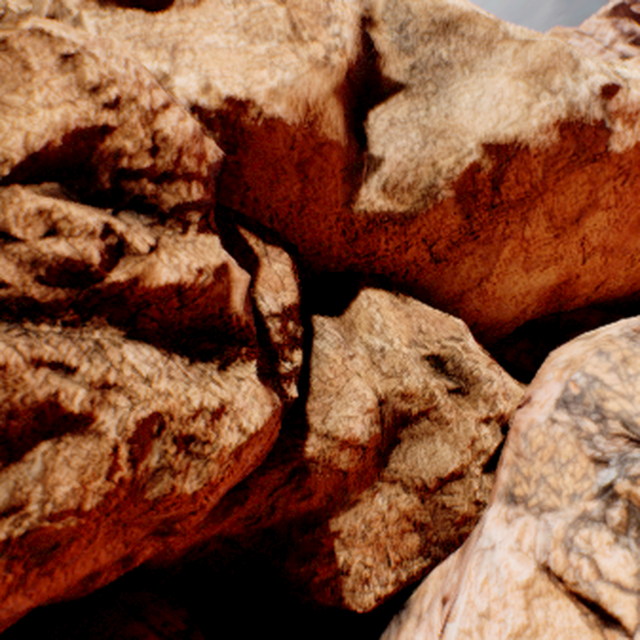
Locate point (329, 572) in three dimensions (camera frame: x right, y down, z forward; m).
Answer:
(0.23, 4.50, 10.88)

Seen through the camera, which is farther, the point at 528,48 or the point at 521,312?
the point at 521,312

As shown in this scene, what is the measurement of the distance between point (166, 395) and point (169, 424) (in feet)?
1.13

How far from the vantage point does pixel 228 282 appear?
7.88 m

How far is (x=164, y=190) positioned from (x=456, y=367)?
5348mm

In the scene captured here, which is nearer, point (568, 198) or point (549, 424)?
point (549, 424)

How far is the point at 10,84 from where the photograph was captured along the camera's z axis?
7.09 metres

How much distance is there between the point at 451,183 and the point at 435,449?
4401mm

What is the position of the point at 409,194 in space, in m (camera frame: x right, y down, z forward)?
(1.47, -2.00, 9.57)

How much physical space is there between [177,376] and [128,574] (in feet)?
17.8

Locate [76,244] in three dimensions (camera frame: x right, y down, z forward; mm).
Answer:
(-2533, -814, 6977)

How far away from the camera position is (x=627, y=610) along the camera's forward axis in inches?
269

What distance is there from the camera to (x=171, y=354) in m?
7.78

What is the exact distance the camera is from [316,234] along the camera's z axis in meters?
9.86

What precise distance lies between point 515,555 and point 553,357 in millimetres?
4195

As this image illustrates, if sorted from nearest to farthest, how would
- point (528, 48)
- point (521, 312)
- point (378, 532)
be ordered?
point (528, 48) → point (378, 532) → point (521, 312)

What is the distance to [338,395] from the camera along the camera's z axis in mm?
9711

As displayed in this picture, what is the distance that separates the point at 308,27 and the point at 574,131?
4186mm

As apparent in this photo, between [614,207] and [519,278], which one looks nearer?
[614,207]

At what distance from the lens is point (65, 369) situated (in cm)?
722

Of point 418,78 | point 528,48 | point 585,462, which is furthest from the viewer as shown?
point 418,78

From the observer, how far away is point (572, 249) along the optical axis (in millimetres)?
10298

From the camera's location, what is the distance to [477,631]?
742 cm
